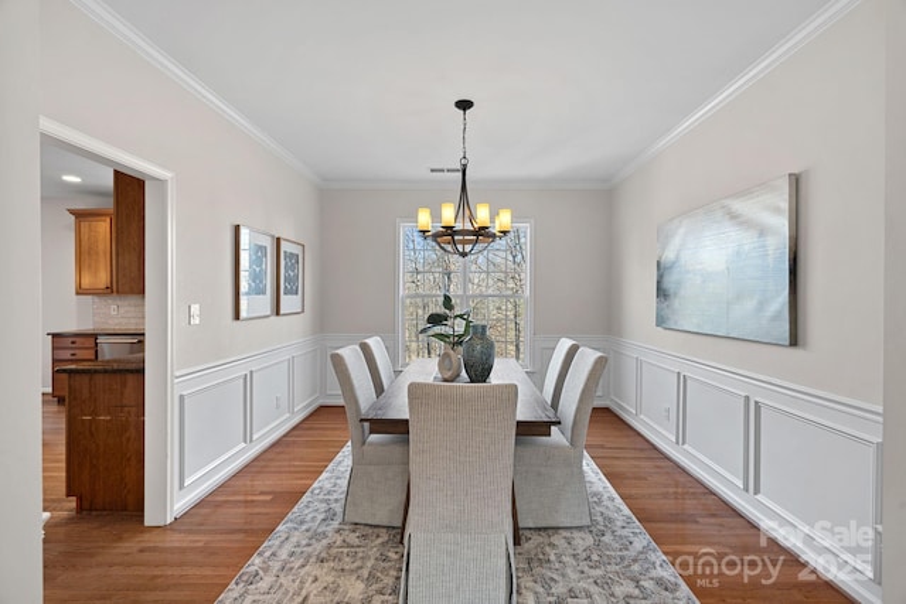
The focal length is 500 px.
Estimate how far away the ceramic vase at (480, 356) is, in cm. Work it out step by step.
Opposite edges: (477, 323), (477, 383)
True size ≈ 36.1 cm
Apparent size = 383 - 323 = 60 px
Depth = focal length * true size / apparent size = 500 * 36.1 / 60 = 300.8 cm
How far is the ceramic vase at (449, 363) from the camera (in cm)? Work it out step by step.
Opposite edges: (447, 345), (447, 382)
True size ≈ 22.4 cm
Apparent size = 382 - 345 = 37 px
Depth = focal length * true size / apparent size = 500 * 22.4 / 37 = 302.7 cm
